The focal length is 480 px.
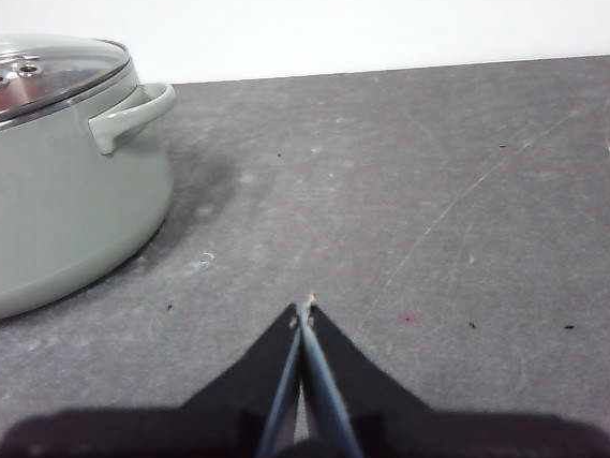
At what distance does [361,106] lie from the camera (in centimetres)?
60.9

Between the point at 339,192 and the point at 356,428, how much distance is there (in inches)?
14.59

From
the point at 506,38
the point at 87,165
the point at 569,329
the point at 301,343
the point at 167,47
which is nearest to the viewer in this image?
the point at 301,343

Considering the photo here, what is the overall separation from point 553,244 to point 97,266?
12.44 inches

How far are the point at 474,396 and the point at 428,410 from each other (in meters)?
0.189

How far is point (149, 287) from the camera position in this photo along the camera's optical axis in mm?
348

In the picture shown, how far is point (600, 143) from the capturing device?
0.457 m

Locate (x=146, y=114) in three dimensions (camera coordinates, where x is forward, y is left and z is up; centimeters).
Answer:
(30.9, 10.2, 7.4)

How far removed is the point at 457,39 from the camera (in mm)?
689

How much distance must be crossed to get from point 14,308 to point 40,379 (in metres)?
0.055

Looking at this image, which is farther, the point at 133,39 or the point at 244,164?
the point at 133,39

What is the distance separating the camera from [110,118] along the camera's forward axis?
0.302m

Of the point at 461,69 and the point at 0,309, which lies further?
the point at 461,69

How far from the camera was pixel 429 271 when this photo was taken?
0.330m

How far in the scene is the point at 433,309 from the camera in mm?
301

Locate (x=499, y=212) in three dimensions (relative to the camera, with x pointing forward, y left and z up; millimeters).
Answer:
(379, -151, 13)

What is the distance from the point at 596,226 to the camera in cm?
35.1

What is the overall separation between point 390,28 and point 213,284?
1.691 feet

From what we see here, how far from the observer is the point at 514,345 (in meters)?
0.271

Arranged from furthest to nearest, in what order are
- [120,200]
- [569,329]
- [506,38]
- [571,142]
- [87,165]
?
[506,38] > [571,142] > [120,200] > [87,165] > [569,329]

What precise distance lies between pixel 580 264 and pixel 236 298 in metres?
0.228

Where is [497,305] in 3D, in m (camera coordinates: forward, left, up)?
(0.298, -0.118, -0.047)
